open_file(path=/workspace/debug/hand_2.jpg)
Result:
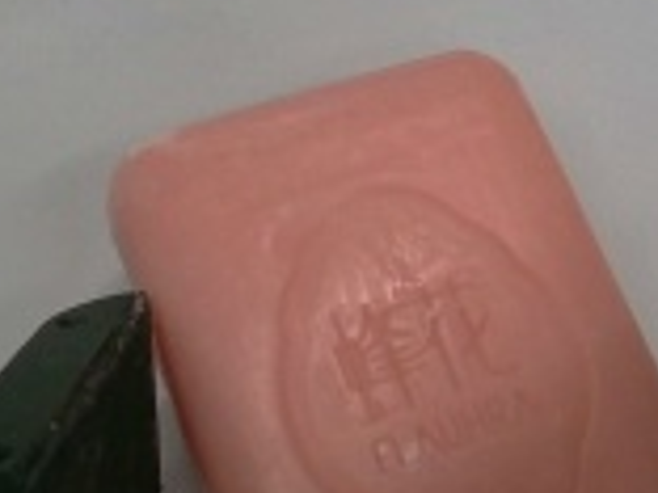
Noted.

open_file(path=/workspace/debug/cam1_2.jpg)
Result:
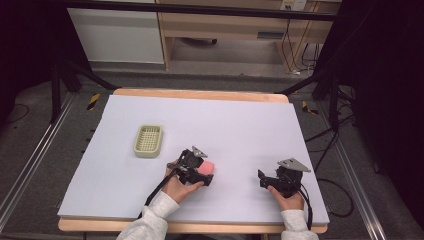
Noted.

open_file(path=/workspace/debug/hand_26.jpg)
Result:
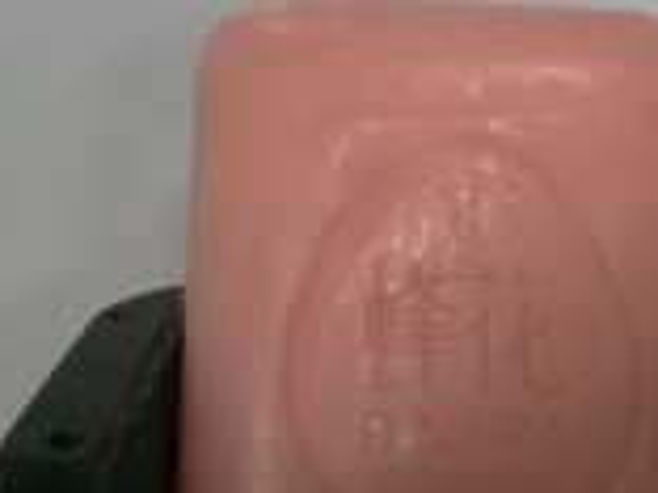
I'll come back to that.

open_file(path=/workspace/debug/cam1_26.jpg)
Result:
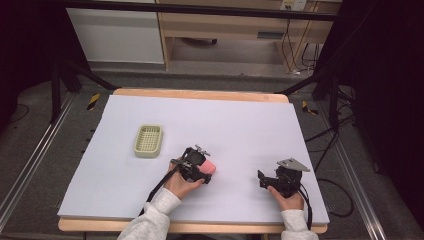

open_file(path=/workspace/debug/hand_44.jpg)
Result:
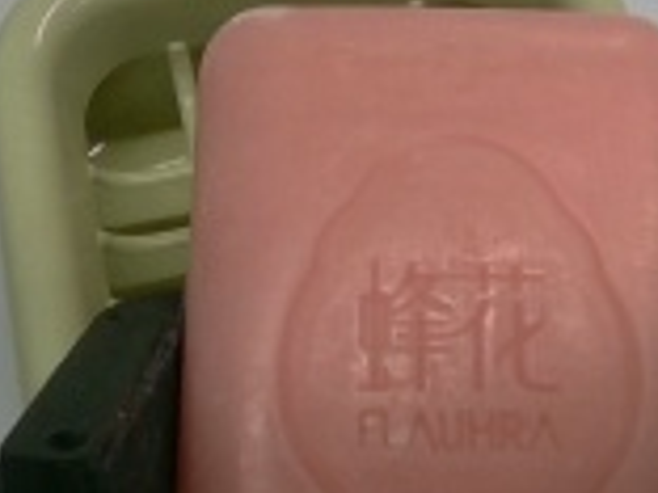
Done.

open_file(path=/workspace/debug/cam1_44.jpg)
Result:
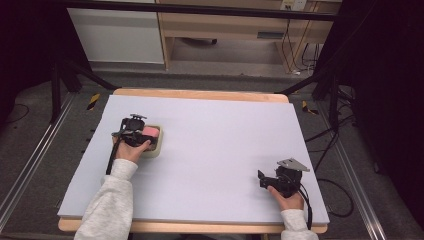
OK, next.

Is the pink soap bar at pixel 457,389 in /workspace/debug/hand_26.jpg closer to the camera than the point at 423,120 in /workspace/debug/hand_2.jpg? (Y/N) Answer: Y
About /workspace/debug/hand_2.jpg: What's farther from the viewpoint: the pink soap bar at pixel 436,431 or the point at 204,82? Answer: point at 204,82
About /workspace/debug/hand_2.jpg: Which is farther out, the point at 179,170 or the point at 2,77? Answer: point at 2,77
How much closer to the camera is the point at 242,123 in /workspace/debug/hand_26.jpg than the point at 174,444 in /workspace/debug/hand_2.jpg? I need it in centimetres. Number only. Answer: 2.5
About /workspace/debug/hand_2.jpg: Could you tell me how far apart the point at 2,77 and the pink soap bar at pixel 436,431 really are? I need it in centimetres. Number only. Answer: 8.7
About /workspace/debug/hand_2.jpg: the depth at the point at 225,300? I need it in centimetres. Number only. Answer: 9.9
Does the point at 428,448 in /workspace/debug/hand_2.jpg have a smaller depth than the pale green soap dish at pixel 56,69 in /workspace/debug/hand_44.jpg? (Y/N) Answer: Y
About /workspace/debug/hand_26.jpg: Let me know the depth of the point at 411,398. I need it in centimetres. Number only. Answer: 8.0
